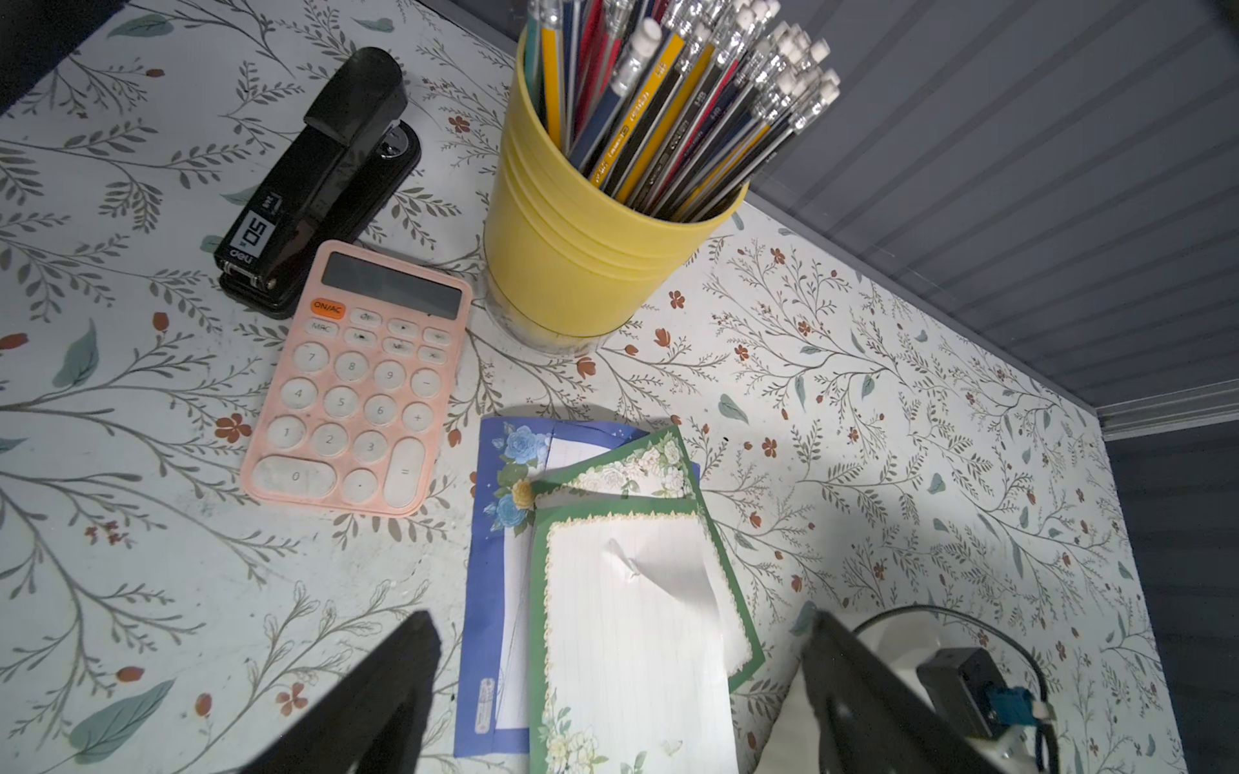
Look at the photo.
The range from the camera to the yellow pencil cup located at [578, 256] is twenty centimetres.
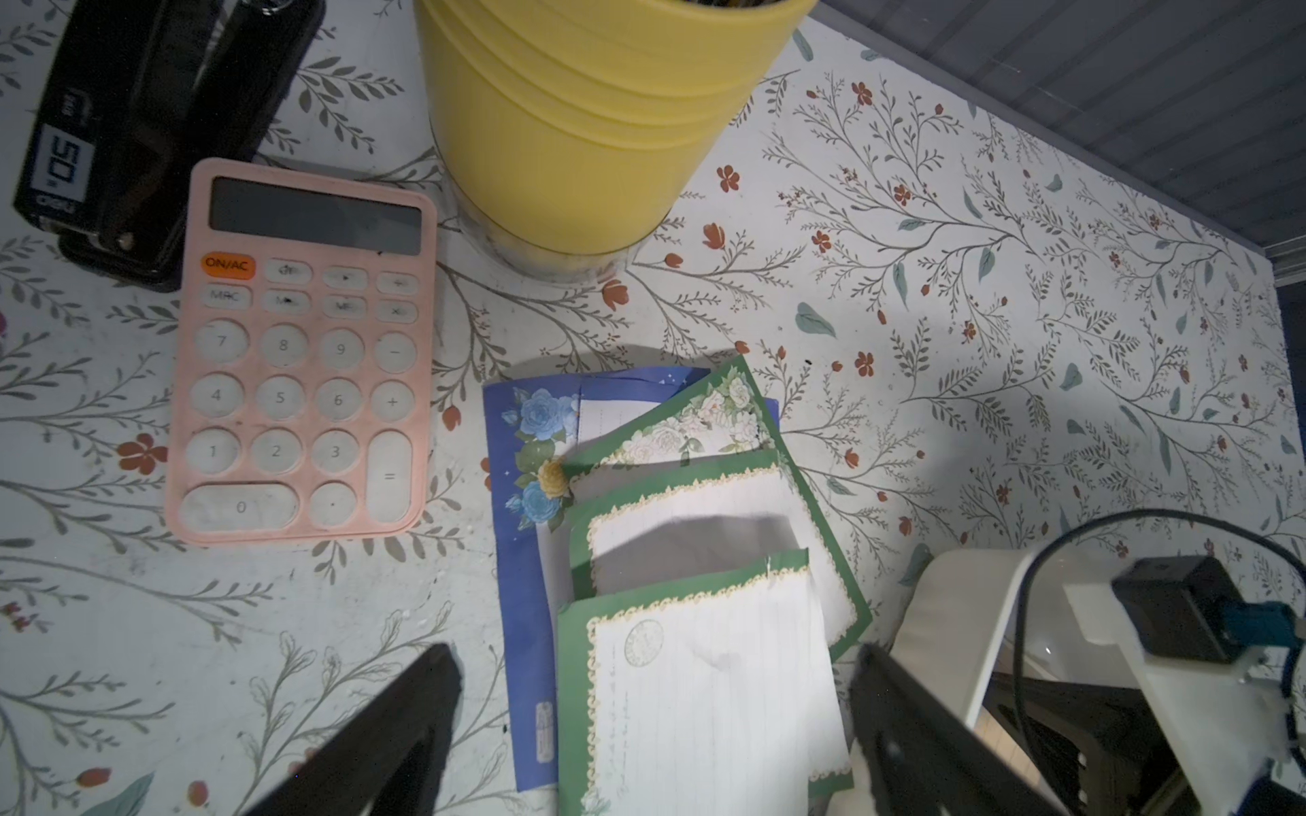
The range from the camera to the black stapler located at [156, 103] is sixteen centimetres.
